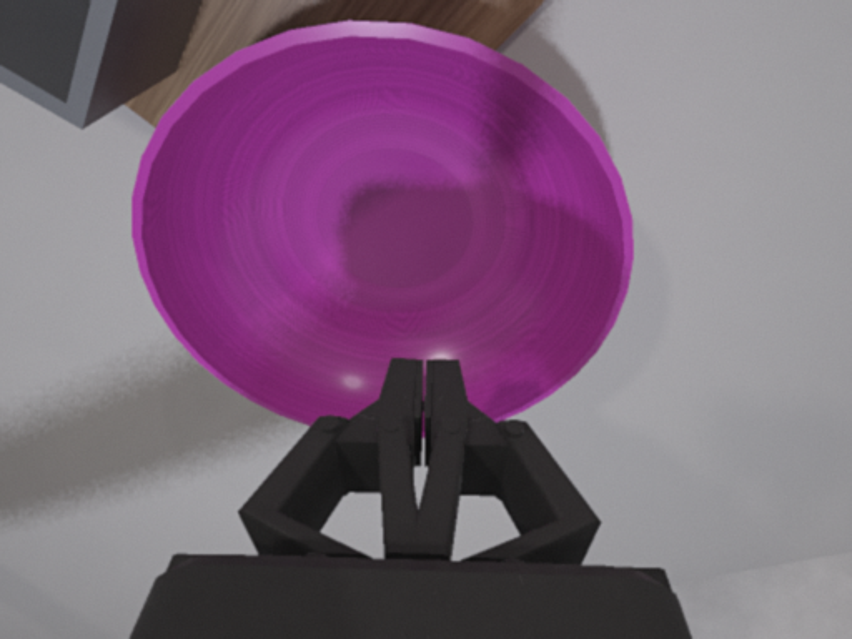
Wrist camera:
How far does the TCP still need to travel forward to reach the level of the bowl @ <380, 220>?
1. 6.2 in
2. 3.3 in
2
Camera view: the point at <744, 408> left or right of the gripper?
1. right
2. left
1
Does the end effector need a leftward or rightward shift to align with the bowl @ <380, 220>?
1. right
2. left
2
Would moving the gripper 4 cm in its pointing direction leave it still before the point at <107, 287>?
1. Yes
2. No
1
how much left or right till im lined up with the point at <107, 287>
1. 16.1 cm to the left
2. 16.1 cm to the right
1
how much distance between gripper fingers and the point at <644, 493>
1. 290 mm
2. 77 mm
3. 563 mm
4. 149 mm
1
